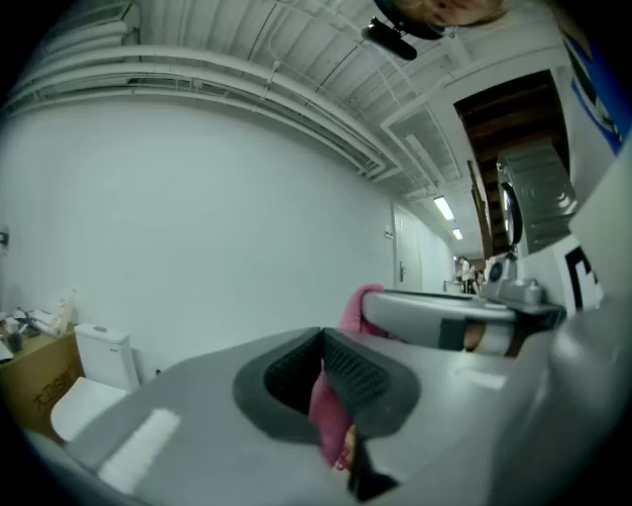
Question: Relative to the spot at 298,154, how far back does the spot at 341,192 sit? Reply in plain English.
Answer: The spot at 341,192 is farther by 0.9 feet.

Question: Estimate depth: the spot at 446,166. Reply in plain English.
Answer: Close to 5.7 feet.

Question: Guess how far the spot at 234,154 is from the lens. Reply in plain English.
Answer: It's 3.5 feet away.

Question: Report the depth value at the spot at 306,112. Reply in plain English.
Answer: The spot at 306,112 sits about 3.7 feet away.

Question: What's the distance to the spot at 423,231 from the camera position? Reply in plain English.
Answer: The spot at 423,231 sits about 9.9 feet away.

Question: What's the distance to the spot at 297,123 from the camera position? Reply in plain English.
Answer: 4.1 feet from the camera.

